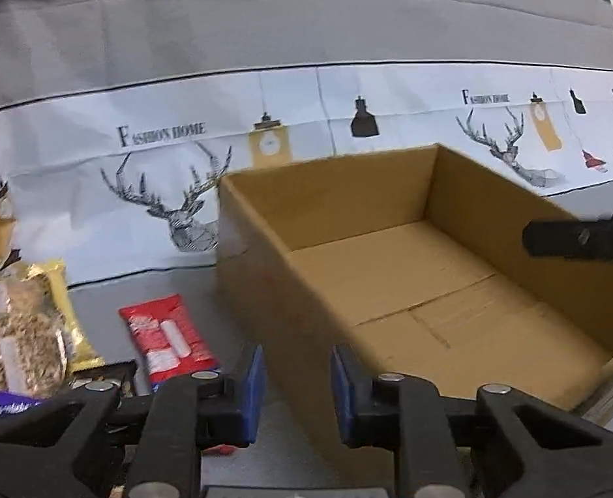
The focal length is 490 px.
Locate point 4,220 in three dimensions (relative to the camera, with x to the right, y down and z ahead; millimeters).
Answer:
(-365, -32, 503)

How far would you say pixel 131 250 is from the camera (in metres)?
0.536

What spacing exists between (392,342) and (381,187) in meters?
0.193

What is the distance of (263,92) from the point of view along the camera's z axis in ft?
2.204

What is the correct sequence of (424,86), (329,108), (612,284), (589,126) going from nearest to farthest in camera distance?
(612,284) → (329,108) → (424,86) → (589,126)

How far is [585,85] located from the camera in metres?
1.015

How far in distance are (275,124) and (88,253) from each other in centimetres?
32.3

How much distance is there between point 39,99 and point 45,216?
150 mm

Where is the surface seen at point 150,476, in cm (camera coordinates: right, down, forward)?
(-2.3, 3.4, 6.4)

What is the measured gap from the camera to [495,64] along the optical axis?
2.871ft

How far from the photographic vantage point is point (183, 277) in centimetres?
50.1

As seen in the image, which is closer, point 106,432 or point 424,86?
point 106,432

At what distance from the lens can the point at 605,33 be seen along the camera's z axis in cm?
107.3

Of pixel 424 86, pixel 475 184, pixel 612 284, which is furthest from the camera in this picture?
pixel 424 86

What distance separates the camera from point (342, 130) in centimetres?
73.3

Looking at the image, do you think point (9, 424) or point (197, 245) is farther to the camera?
point (197, 245)

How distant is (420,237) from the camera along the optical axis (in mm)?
565

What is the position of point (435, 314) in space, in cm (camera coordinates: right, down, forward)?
(12.2, 6.3, 44.7)

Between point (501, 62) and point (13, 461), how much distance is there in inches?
40.24

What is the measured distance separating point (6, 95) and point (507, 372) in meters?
0.626

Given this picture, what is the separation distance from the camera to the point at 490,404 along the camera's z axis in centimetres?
8.6

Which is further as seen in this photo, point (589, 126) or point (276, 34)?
point (589, 126)

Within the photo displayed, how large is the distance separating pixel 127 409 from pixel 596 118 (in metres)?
1.224
